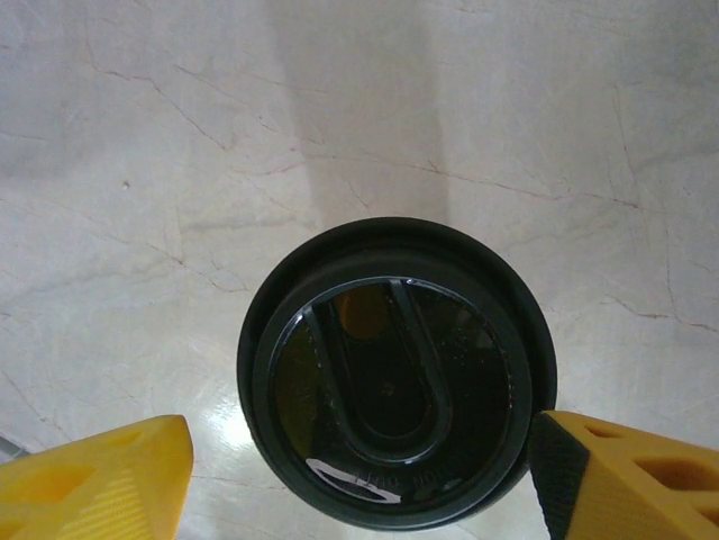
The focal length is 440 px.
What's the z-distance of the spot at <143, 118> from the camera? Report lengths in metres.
0.246 metres
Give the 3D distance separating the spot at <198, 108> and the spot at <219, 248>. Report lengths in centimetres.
7.7 centimetres
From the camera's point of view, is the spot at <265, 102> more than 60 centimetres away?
no
